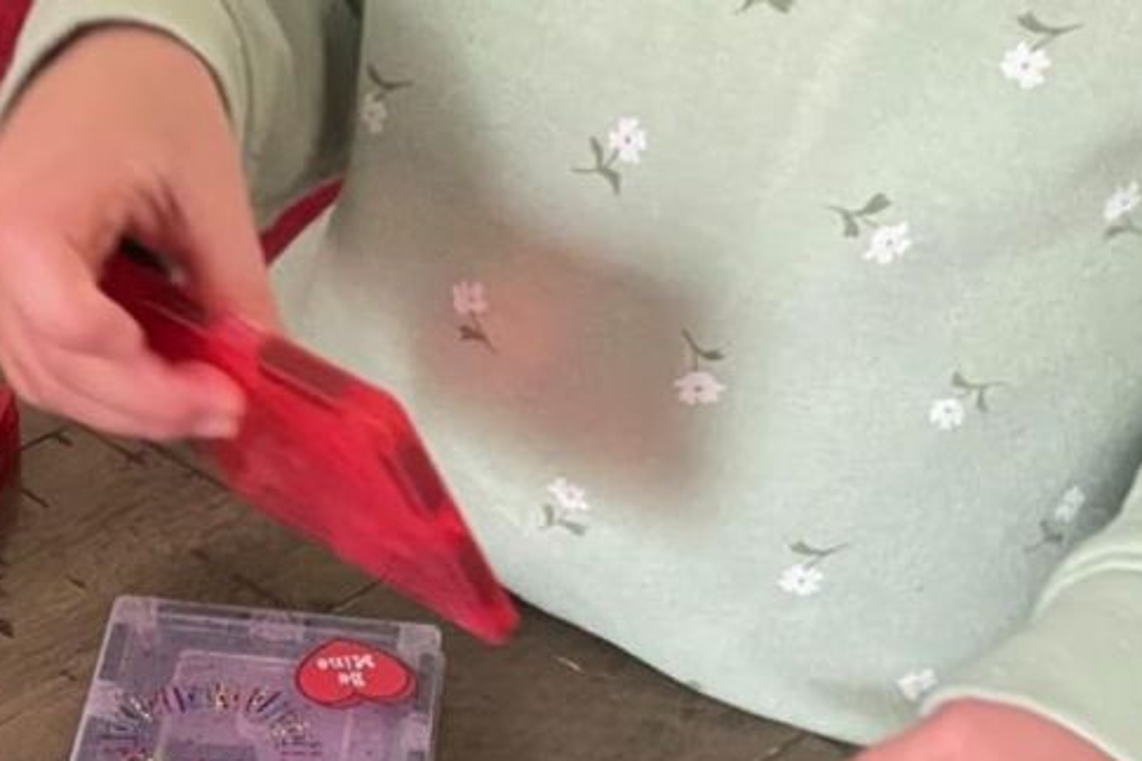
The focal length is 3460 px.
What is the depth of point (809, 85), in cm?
74.0
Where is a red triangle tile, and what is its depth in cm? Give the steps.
Position in the image: (327, 459)
Edges: (116, 261), (511, 632)
Size in the image = √((511 − 116)² + (632 − 261)²) = 542 px
True size ≈ 10.3 cm
Depth = focal length × true size ÷ size in the image = 3460 × 10.3 ÷ 542 = 65.8 cm
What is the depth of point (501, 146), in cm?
79.5
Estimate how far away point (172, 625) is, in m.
0.77
